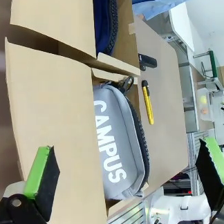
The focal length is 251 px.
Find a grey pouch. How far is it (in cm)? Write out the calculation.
Pixel: (115, 144)
Edges: (114, 86), (129, 197)
Size in the image = √((129 − 114)² + (197 − 86)²) = 112 px
True size ≈ 18.6 cm
Distance from the camera = focal length × true size ÷ size in the image = 251 × 18.6 ÷ 112 = 41.7 cm
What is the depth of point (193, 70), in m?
2.252
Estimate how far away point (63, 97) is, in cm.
29.6
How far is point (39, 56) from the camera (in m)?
0.260
